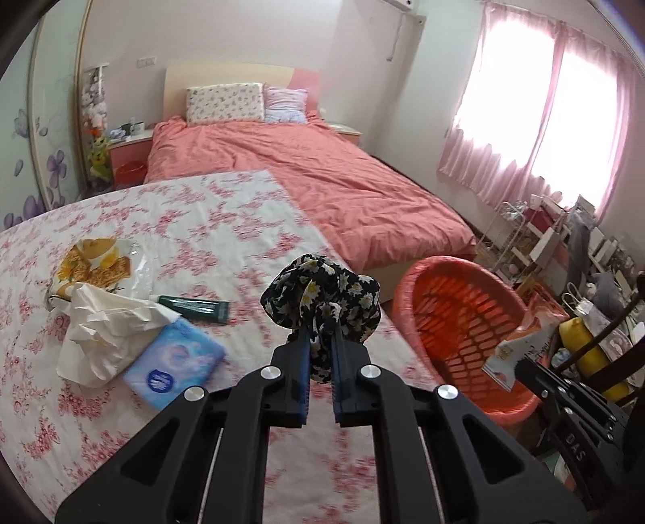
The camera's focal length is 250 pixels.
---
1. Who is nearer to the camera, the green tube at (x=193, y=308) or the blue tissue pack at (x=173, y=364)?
blue tissue pack
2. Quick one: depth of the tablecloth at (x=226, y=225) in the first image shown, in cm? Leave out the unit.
31
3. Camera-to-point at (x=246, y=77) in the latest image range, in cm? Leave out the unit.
170
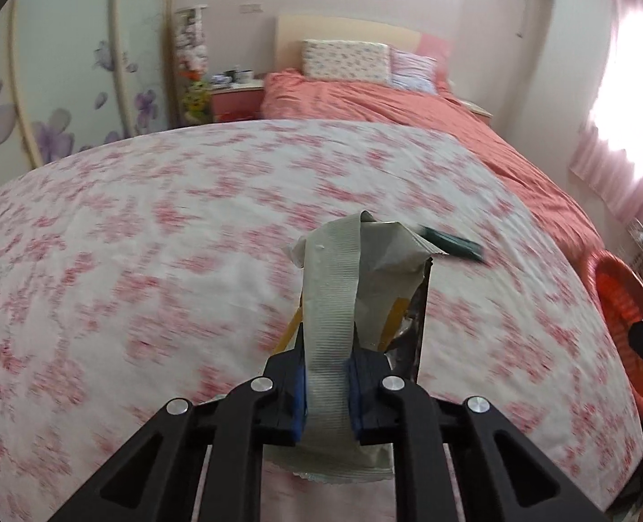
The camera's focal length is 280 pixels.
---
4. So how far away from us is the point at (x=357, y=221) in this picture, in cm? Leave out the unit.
12
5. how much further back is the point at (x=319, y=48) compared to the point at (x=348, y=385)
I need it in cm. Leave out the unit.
155
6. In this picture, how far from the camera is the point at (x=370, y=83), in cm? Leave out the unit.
178
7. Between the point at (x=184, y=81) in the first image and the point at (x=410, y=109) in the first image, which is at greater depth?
point at (x=410, y=109) in the first image
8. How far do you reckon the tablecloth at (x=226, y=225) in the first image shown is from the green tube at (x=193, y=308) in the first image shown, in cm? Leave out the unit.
14
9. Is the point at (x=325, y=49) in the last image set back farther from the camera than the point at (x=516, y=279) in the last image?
Yes.
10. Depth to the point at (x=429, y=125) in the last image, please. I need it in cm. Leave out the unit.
130
